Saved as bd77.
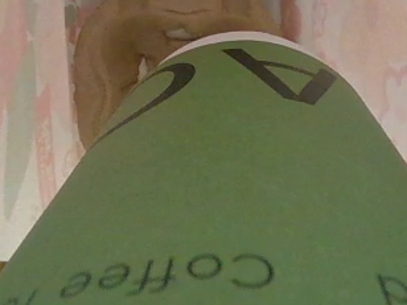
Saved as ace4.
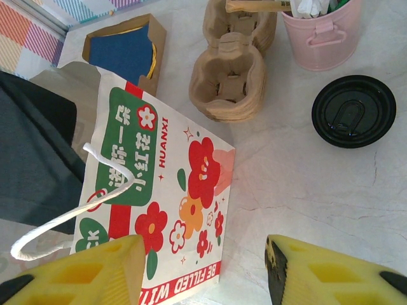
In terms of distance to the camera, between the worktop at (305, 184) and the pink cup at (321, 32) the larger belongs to the worktop.
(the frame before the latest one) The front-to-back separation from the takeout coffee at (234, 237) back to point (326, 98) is 3 cm.
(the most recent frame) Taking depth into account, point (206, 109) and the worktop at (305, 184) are 18 cm apart.
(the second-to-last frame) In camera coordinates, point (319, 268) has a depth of 5 cm.
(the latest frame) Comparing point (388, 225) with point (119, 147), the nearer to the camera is point (119, 147).
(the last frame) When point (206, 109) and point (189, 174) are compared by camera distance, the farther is point (206, 109).
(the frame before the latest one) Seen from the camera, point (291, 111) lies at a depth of 8 cm.
